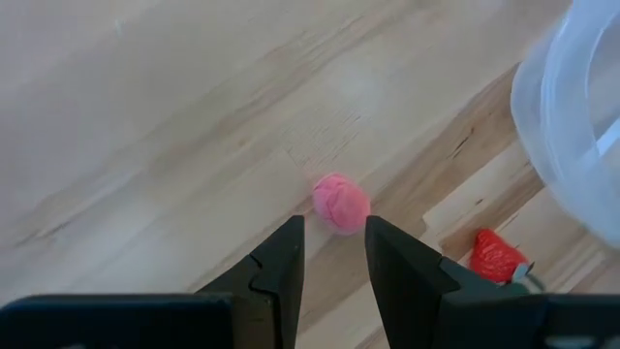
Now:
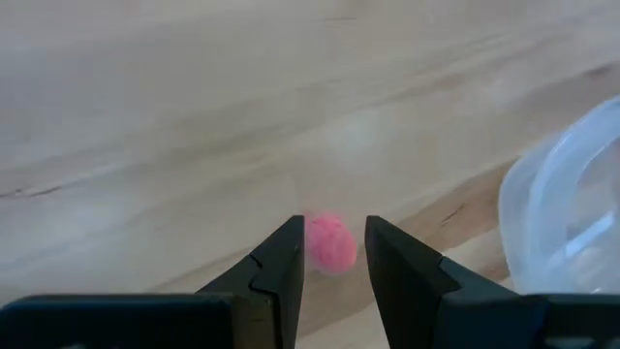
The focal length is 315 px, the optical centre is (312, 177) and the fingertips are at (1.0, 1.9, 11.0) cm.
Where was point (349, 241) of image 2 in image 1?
[360, 196]
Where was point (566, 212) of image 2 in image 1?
[589, 106]
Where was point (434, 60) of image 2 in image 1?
out of view
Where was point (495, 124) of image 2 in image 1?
[486, 33]
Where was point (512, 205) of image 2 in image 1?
[528, 114]
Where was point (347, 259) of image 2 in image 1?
[360, 214]
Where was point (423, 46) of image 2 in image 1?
out of view
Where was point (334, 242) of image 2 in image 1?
[345, 202]
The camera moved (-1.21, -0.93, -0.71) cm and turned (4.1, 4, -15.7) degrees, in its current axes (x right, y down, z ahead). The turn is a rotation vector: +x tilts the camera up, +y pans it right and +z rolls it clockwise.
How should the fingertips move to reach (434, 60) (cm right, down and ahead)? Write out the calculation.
Same point in image 1: out of view, so can't triangulate
Depth ≈ 20.1 cm
Right of the camera = (x - centre x) · depth / focal length = (434 - 312) · 20.1 / 315 = 7.8 cm
Down from the camera = (y - centre y) · depth / focal length = (60 - 177) · 20.1 / 315 = -7.5 cm
From the fingertips = (right, down, depth) - fingertips = (7.8, -7.5, 20.1) - (1.0, 1.9, 11.0) = (6.8, -9.4, 9.1) cm
Would the fingertips close on that exact spot? no
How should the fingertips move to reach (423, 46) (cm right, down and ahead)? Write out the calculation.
Same point in image 1: out of view, so can't triangulate
Depth ≈ 19.8 cm
Right of the camera = (x - centre x) · depth / focal length = (423 - 312) · 19.8 / 315 = 7.0 cm
Down from the camera = (y - centre y) · depth / focal length = (46 - 177) · 19.8 / 315 = -8.2 cm
From the fingertips = (right, down, depth) - fingertips = (7.0, -8.2, 19.8) - (1.0, 1.9, 11.0) = (6.0, -10.1, 8.8) cm
Would the fingertips close on that exact spot? no
